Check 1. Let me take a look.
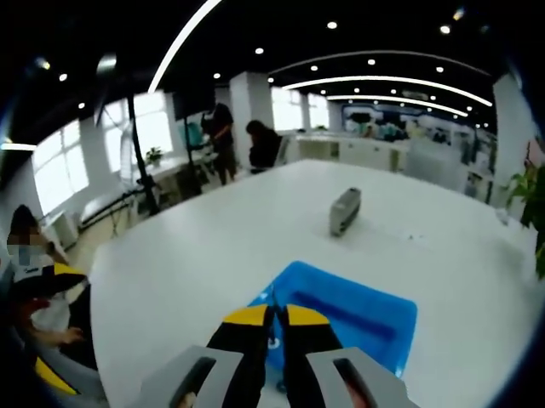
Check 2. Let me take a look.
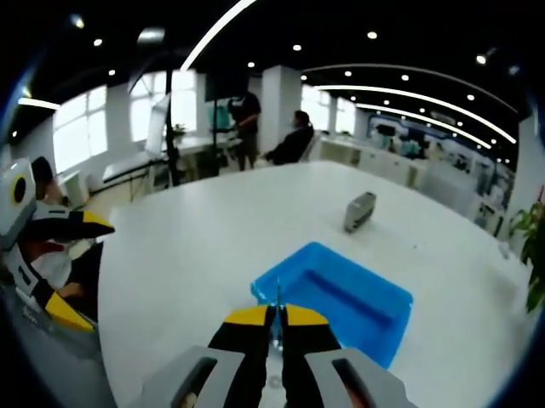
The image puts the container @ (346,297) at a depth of 0.7ft.
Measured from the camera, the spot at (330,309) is 0.7ft away.
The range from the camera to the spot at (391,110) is 12.9ft.
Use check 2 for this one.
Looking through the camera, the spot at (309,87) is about 13.2ft away.
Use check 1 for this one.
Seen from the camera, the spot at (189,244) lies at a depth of 1.3ft.
